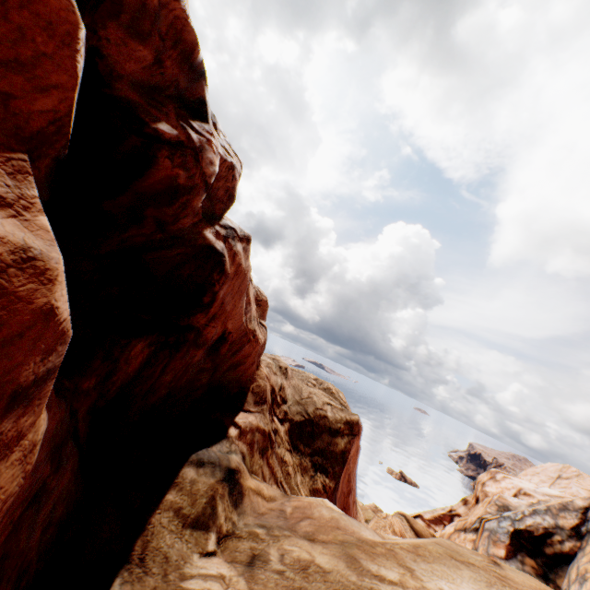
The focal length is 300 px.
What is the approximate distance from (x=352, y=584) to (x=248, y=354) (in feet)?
24.8

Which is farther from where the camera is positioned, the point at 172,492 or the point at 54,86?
the point at 172,492

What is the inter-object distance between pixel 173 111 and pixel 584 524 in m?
31.6

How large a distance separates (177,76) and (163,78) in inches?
17.3

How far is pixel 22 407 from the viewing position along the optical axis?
126 inches

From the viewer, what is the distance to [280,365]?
58.9 ft

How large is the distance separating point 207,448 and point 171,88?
358 inches

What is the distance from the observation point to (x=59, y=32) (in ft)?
10.4

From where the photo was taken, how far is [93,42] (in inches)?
189

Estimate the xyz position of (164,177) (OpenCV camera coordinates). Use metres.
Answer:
(-2.69, -2.42, 6.08)

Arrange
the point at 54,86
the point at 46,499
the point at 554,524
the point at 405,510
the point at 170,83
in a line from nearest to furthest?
the point at 54,86, the point at 46,499, the point at 170,83, the point at 554,524, the point at 405,510

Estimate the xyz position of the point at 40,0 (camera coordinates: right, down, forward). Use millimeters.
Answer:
(-2515, -2906, 2910)

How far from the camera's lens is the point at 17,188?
315cm

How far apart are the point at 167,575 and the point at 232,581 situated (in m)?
1.14

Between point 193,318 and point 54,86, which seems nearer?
point 54,86

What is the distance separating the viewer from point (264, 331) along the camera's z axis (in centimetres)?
1503

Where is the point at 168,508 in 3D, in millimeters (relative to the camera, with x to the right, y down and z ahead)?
(-2664, 4485, 6199)

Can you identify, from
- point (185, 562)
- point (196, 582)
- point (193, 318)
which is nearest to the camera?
point (196, 582)

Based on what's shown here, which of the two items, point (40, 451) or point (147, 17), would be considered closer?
point (40, 451)

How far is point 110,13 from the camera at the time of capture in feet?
15.6

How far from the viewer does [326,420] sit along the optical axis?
1516cm

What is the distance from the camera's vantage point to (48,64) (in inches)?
127

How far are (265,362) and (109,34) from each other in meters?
13.9
